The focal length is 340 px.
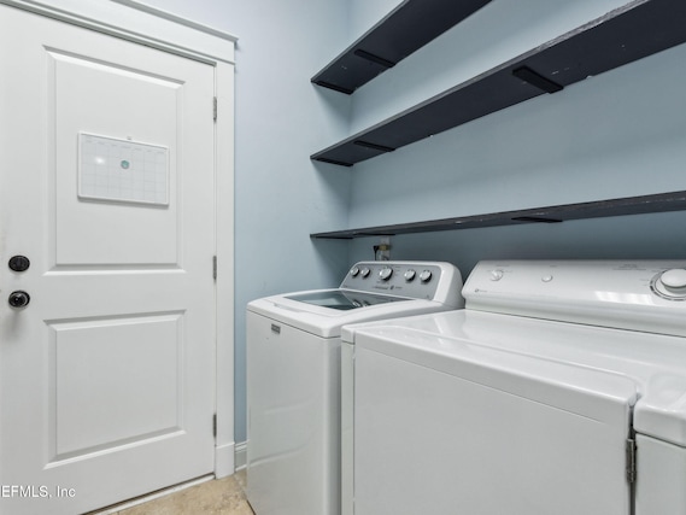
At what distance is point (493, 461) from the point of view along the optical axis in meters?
0.61

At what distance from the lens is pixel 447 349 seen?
0.71 m

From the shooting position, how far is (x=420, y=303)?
1.25m

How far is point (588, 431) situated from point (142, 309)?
1.59m

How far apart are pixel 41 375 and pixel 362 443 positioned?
51.0 inches

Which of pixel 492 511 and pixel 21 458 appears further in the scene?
pixel 21 458

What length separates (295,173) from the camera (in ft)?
6.29

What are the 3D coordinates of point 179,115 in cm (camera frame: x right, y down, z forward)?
(-77, -67, 155)

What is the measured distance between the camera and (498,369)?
60cm

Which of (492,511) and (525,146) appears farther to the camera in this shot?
(525,146)

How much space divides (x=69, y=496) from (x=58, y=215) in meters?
1.14

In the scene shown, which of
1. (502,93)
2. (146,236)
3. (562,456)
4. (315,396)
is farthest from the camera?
(146,236)

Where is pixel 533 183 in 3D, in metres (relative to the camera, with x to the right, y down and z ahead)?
(0.71, -0.27, 1.29)

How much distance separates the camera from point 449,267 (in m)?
1.37

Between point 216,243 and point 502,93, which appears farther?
point 216,243

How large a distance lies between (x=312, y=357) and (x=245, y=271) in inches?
34.5

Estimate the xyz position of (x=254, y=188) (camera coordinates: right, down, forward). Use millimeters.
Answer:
(-471, -365, 1778)

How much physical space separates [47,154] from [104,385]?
0.97m

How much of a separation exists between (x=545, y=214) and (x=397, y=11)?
1035 millimetres

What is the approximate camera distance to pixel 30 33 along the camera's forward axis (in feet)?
4.10

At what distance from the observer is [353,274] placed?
1.77 m

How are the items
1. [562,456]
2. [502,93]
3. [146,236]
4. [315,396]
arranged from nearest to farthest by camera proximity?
[562,456], [315,396], [502,93], [146,236]

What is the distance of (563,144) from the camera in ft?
3.98
